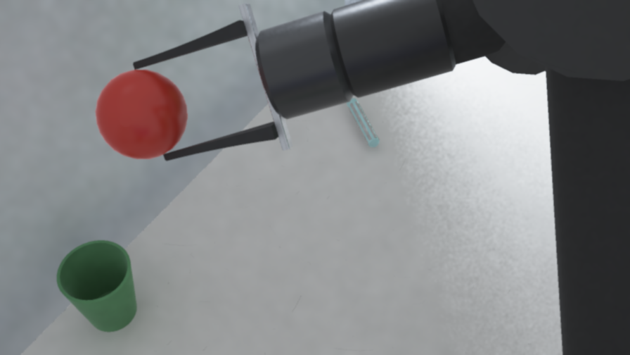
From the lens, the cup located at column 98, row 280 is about 69.2 centimeters away.
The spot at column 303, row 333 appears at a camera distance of 68.1 centimeters.
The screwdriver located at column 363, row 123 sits 83.9 centimeters from the camera.
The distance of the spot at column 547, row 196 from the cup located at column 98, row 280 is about 49.3 centimeters.
